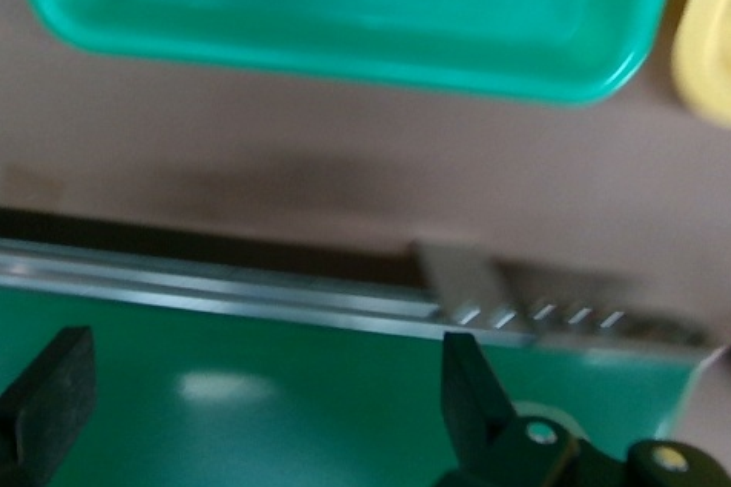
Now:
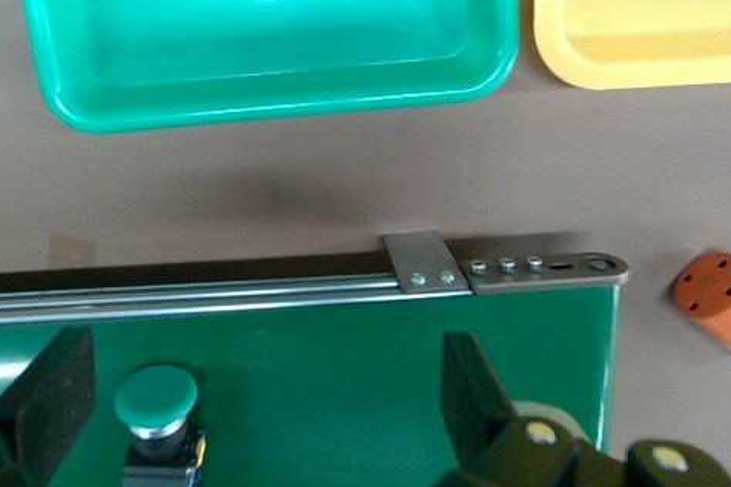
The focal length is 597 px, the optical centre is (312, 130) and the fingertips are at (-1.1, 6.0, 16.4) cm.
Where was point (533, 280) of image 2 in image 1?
[607, 337]
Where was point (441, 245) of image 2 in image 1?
[493, 269]
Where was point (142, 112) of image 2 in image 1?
[152, 35]
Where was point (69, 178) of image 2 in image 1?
[42, 100]
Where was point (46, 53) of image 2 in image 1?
out of view
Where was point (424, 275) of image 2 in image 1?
[477, 306]
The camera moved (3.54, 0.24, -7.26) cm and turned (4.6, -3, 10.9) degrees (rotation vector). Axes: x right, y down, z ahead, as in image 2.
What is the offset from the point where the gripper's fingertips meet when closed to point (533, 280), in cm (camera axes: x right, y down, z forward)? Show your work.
In image 1: (607, 337)
Lens distortion: small
With the camera's turn undone = (607, 337) rotated by (-4.6, 3, -10.9) degrees = (697, 332)
Parallax in x = 697 - 533 = 164 px
Pixels from centre = 697 - 312 = 385 px
Depth = (focal length × move right - pixels from centre × move ahead) / parallax = (597 × 3.54 - 385 × (-7.26)) / 164 = (2113.38 - (-2795.1)) / 164 = 4908.48 / 164 = 29.9 cm
Right of the camera ≈ 11.2 cm
Down from the camera ≈ 7.6 cm
Offset = (right, down, depth) - fingertips = (11.2, 7.6, 29.9) - (-1.1, 6.0, 16.4) = (12.3, 1.6, 13.5) cm
If I closed now, would that point be between the fingertips? no
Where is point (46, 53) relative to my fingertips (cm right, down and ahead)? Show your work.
In image 1: out of view, so can't triangulate
Depth ≈ 30.9 cm
Right of the camera = (x - centre x) × depth / focal length = (46 - 312) × 30.9 / 597 = -13.8 cm
Down from the camera = (y - centre y) × depth / focal length = (53 - 130) × 30.9 / 597 = -4.0 cm
Offset = (right, down, depth) - fingertips = (-13.8, -4.0, 30.9) - (-1.1, 6.0, 16.4) = (-12.7, -10.0, 14.5) cm
If I closed now, would that point be between the fingertips? no
